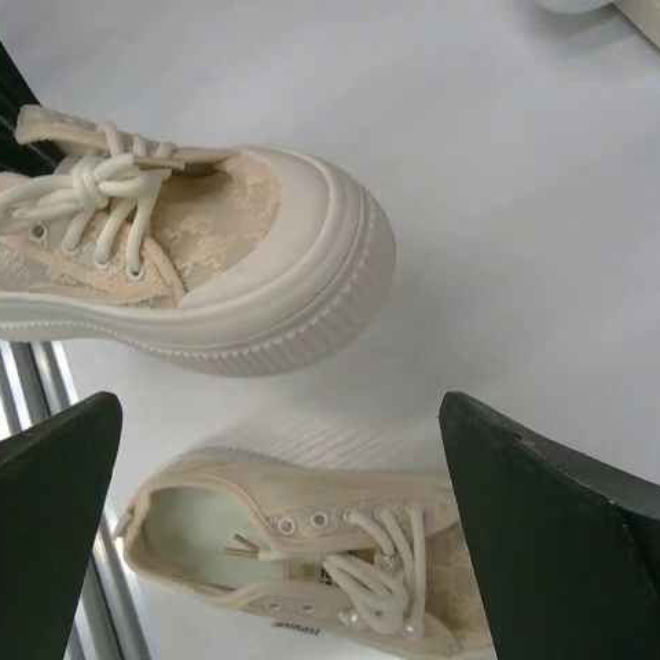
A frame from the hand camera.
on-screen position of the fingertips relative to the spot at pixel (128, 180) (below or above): Below.
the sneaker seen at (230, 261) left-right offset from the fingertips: 1.8cm left.
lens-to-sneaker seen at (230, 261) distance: 19.1cm.
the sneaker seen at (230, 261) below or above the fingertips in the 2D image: Above.
